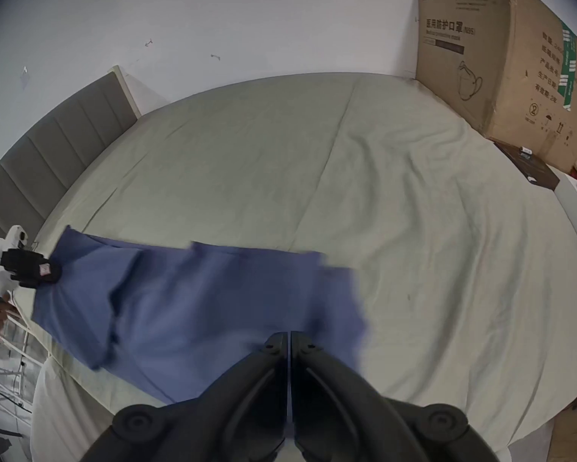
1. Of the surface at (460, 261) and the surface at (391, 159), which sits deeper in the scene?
The surface at (391, 159)
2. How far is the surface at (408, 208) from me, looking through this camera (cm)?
25.0 cm
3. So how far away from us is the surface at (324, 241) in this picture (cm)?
23.5 cm
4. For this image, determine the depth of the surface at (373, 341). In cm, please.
16.4 cm
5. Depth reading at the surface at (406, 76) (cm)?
74.5 cm
